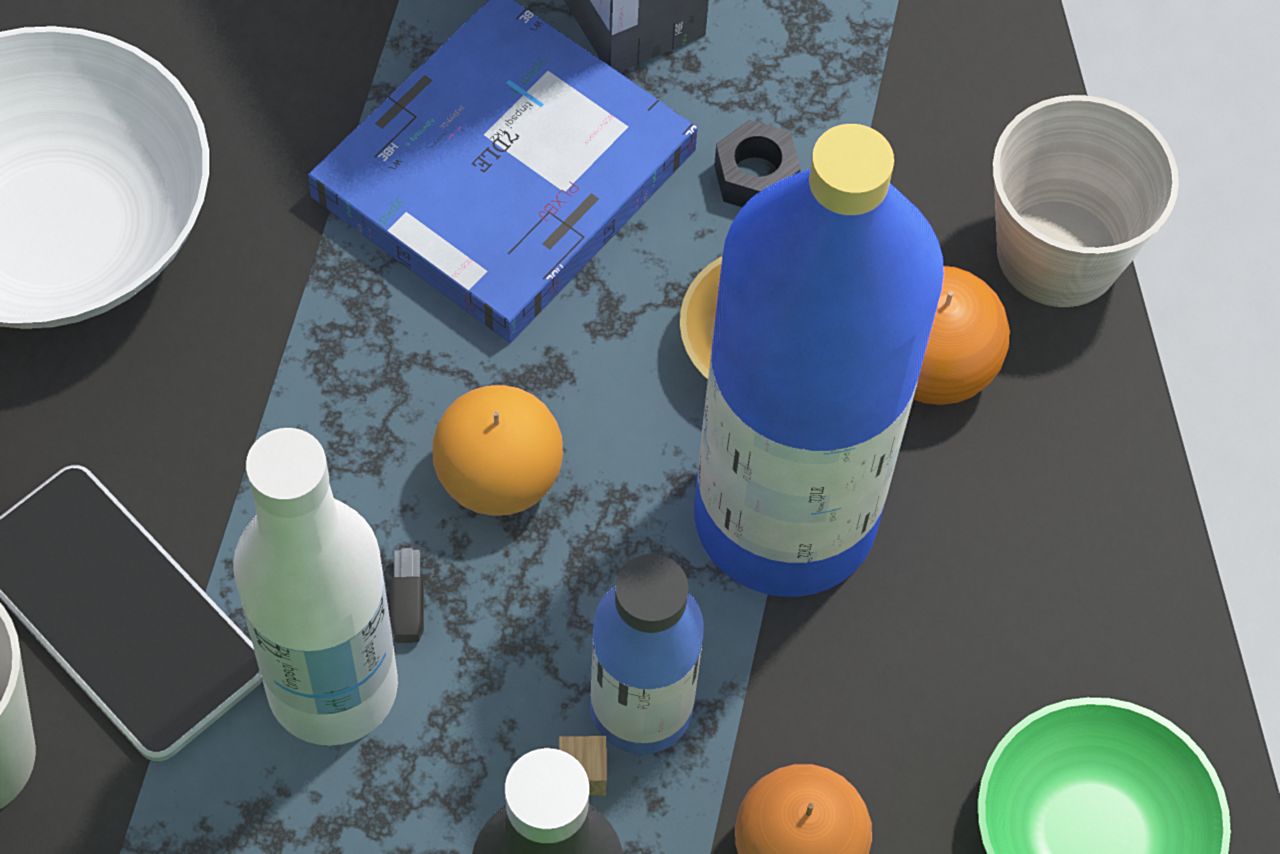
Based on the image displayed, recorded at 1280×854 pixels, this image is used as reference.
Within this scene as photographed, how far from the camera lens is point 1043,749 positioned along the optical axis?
3.872 ft

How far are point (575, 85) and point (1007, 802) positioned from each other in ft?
1.38

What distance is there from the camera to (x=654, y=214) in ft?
4.31

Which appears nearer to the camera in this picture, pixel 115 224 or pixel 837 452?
pixel 837 452

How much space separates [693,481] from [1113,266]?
0.23 m

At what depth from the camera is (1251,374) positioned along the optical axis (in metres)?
2.36

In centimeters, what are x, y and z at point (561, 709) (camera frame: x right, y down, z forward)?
(-3.6, 12.9, 119.3)

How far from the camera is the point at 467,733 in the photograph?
1187 mm

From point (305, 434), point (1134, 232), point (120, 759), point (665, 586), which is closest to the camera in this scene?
point (305, 434)

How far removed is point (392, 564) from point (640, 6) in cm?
31.0

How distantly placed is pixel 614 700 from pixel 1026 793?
195mm

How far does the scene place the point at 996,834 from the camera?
3.793ft

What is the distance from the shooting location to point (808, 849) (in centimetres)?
111.4

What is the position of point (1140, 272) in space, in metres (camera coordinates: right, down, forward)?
(0.462, -0.143, 2.408)

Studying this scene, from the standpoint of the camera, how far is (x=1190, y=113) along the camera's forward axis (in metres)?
2.49

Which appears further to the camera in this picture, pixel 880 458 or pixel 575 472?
pixel 575 472

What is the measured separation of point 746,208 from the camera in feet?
3.40

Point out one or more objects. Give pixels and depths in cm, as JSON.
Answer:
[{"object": "phone", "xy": [121, 614], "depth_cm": 119.9}, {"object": "cup", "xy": [1078, 196], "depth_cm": 131.4}]
